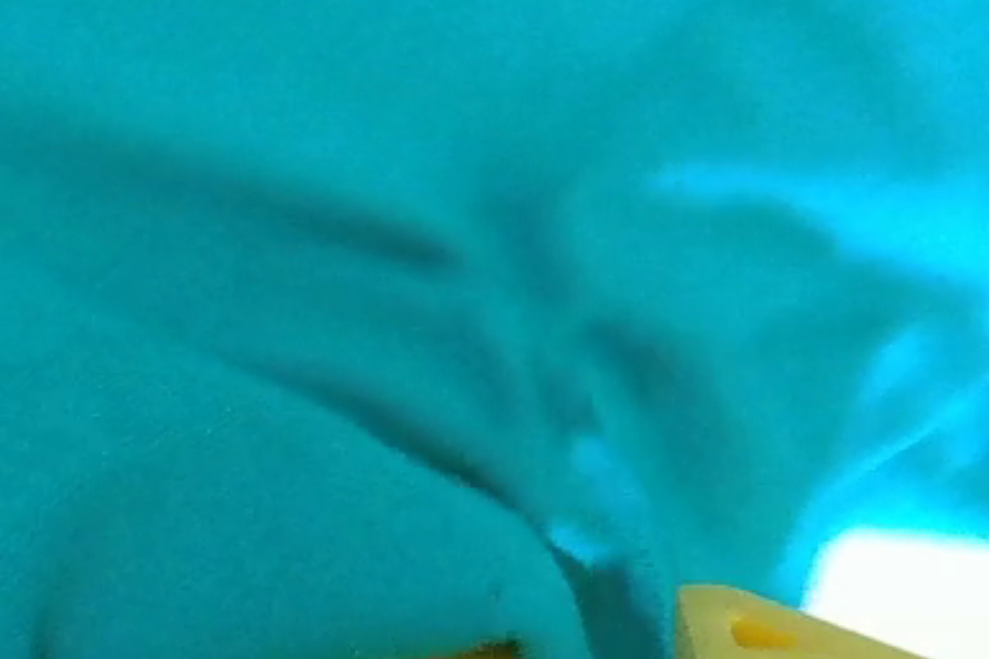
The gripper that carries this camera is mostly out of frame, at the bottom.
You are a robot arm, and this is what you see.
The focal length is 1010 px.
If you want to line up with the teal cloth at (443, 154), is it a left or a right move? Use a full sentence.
The teal cloth at (443, 154) lies to the gripper's left.
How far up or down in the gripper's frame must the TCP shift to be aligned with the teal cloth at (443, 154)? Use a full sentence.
For the arm to point straight at the teal cloth at (443, 154), its up/down shift in the gripper frame is 0.031 m up.
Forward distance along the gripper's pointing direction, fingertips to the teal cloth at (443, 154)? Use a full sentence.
Ignoring sideways offset, the teal cloth at (443, 154) is ahead of the fingertips along the gripper's pointing direction by 0.047 m.
